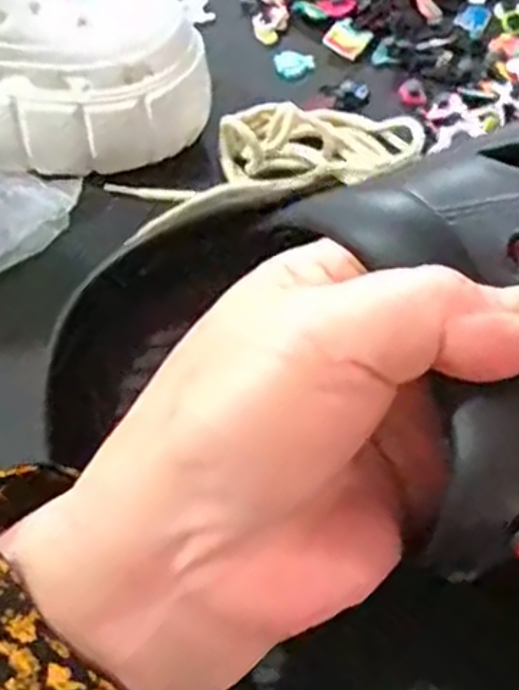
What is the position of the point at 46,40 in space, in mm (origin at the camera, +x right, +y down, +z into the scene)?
(-117, -169, 492)

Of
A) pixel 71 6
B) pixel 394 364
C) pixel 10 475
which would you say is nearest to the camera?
pixel 394 364

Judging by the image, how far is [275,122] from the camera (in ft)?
1.681

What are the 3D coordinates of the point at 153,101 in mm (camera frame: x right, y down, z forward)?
(-60, -138, 501)

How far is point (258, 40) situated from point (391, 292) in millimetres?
486

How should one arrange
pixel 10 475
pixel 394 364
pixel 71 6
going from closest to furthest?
pixel 394 364 < pixel 10 475 < pixel 71 6

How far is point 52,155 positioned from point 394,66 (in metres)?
0.241

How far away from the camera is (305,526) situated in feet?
0.580

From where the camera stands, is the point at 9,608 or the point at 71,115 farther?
the point at 71,115

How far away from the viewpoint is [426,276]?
174mm

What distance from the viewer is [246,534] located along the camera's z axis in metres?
0.173

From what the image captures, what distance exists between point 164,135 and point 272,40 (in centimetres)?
15.1

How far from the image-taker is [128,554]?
0.176 meters

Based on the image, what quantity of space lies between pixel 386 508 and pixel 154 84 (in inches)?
14.31

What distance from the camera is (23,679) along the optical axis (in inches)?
7.61

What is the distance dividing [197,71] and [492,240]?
35.4cm

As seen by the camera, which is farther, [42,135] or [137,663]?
[42,135]

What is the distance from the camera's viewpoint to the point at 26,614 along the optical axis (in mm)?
189

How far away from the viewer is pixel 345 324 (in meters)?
0.168

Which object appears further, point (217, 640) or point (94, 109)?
point (94, 109)

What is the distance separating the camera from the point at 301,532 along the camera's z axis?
176mm

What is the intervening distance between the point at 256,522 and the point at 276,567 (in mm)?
12

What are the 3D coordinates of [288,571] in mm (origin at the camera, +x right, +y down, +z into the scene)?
(6, 46, 178)
